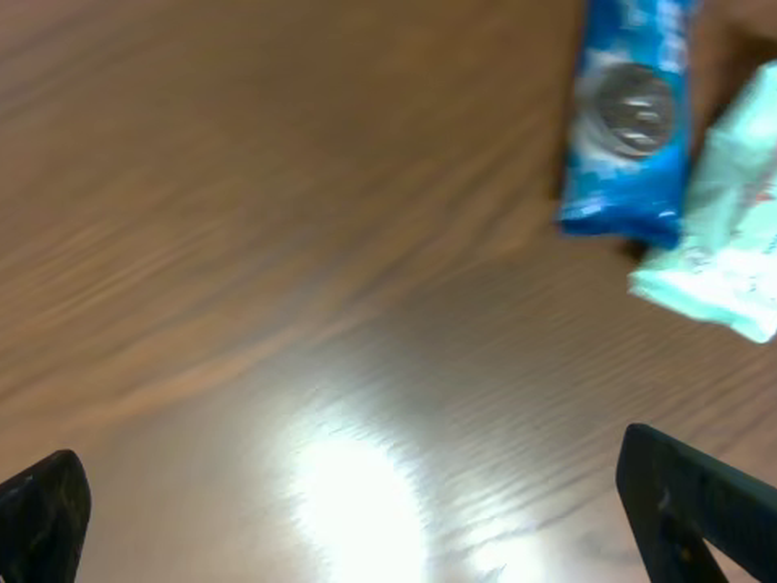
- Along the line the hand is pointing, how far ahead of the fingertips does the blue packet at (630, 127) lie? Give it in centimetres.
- 18.4 centimetres.
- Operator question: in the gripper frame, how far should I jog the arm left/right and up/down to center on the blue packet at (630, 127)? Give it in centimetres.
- Right by 13.7 centimetres, up by 3.9 centimetres.
